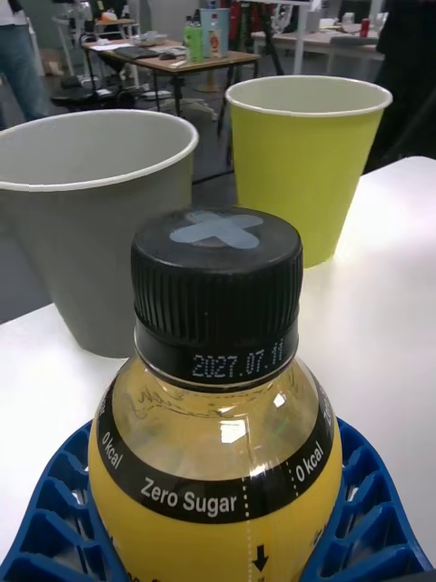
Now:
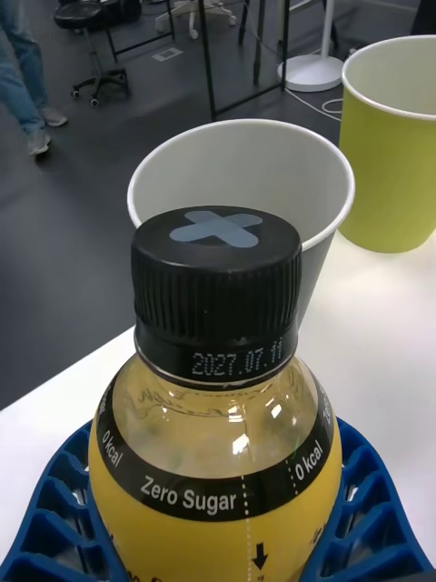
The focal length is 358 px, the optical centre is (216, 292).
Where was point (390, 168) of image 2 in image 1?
[268, 168]
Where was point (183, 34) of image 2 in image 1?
hidden
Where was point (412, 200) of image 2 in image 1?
[296, 204]
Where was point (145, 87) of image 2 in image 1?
hidden
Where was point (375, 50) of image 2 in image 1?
[265, 81]
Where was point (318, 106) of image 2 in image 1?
hidden
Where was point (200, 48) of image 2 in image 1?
hidden
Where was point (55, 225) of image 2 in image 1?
[15, 272]
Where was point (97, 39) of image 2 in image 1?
hidden
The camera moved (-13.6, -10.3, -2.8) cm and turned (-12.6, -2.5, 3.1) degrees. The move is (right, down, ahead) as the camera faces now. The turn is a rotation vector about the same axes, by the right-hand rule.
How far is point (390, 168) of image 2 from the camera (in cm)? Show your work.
Same point in image 1: (268, 168)
Lens distortion: small
Corrected for the turn = (268, 168) rotated by (12.6, 2.5, -3.1) degrees = (281, 66)
Parallax in x = 281 - 390 = -109 px
Pixels from centre = 281 - 216 = 65 px
Depth = (focal length × move right - pixels from centre × move ahead) / parallax = (358 × (-13.6) - 65 × (-2.8)) / (-109) = (-4868.8 - (-182)) / (-109) = -4686.8 / (-109) = 43.0 cm
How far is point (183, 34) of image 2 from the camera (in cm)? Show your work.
Same point in image 1: hidden, so can't triangulate
Depth by eye ≈ 323.1 cm
